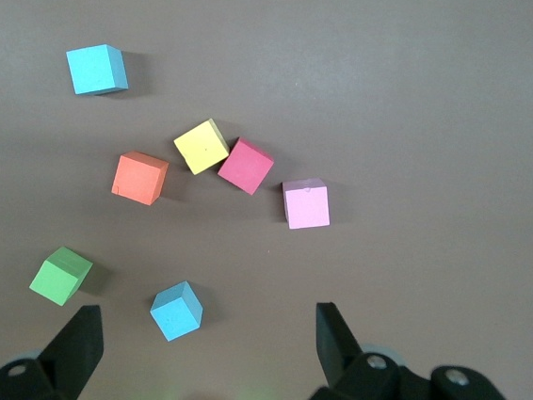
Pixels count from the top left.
the yellow block at pixel (203, 148) above/below tool axis (wrist cam):
2.2 inches up
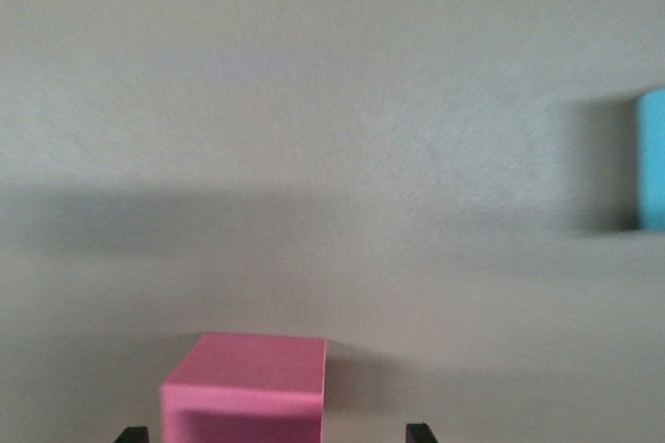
the block at pixel (242, 404) above/below tool axis (wrist cam):
0.5 inches up
